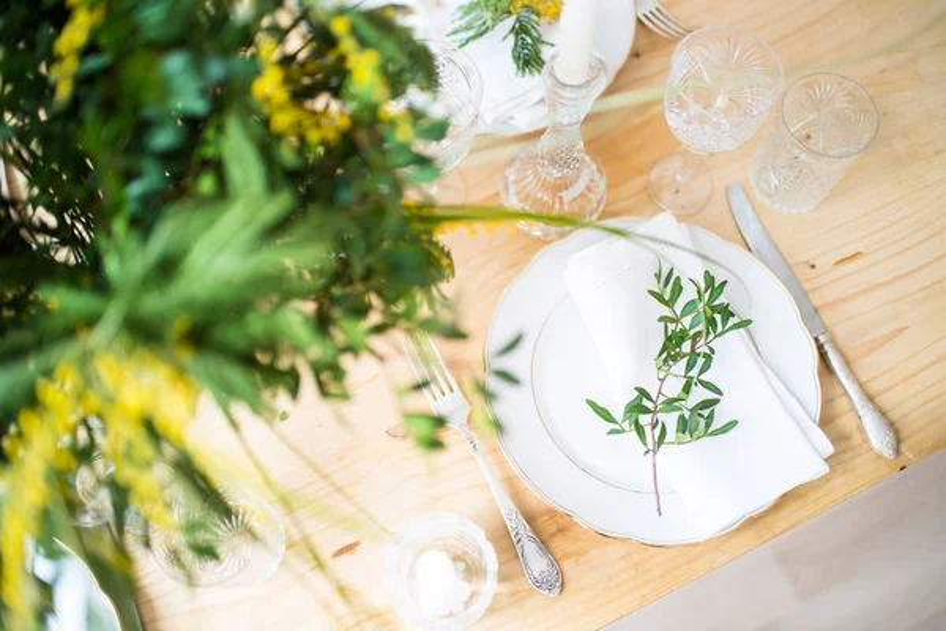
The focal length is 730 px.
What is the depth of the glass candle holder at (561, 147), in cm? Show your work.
Opposite edges: (552, 58), (554, 238)
Real size ≈ 20.9 cm
Size in the image = √((554 - 552)² + (238 - 58)²) = 180 px
Depth = focal length × real size / size in the image = 730 × 20.9 / 180 = 84.8 cm
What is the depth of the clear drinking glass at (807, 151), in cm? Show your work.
Opposite edges: (857, 82), (758, 199)
Real size ≈ 17.9 cm
Size in the image = √((857 - 758)² + (199 - 82)²) = 153 px
Depth = focal length × real size / size in the image = 730 × 17.9 / 153 = 85.4 cm
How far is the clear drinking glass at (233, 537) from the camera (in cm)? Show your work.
Opposite edges: (147, 535), (286, 535)
Real size ≈ 14.0 cm
Size in the image = 286 - 147 = 139 px
Depth = focal length × real size / size in the image = 730 × 14.0 / 139 = 73.5 cm
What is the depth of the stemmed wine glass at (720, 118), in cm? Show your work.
Opposite edges: (732, 27), (688, 216)
Real size ≈ 22.5 cm
Size in the image = √((732 - 688)² + (216 - 27)²) = 194 px
Depth = focal length × real size / size in the image = 730 × 22.5 / 194 = 84.7 cm
